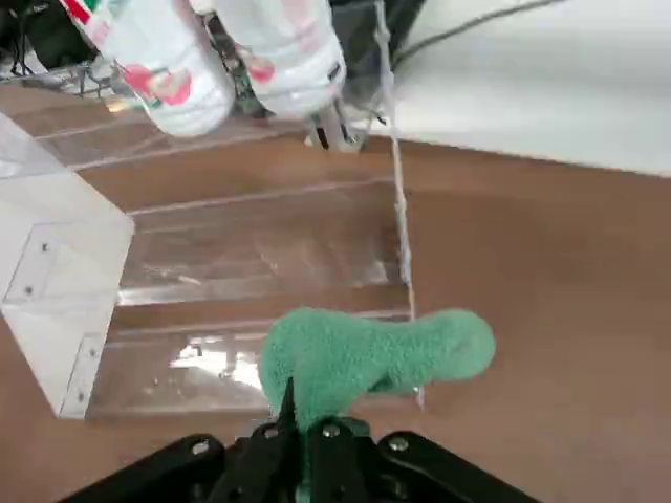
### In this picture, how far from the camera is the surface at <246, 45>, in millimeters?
233

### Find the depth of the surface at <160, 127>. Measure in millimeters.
286

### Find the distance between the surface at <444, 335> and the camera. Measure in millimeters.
139

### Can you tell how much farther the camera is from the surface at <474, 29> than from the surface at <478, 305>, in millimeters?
183

